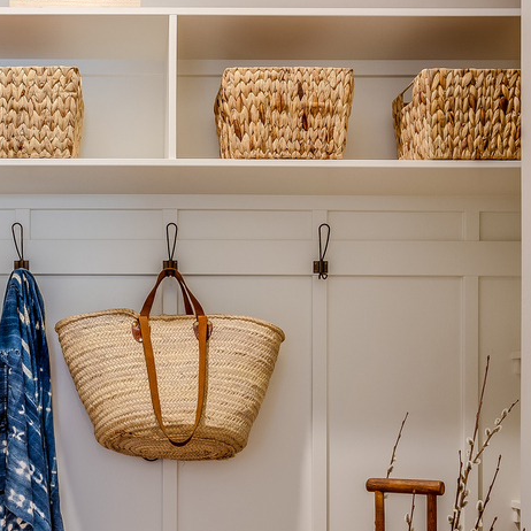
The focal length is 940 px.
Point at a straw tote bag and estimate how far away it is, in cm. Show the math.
Position in the image: (169, 377)
Opposite edges: (68, 366), (268, 385)
Size in the image = √((268 - 68)² + (385 - 366)²) = 201 px
True size ≈ 45.9 cm
Distance = focal length · true size / size in the image = 940 · 45.9 / 201 = 214.7 cm
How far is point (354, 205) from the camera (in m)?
2.38
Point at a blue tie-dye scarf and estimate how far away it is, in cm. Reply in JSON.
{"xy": [14, 498], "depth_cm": 223.4}
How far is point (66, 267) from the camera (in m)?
2.39
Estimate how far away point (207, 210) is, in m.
2.39
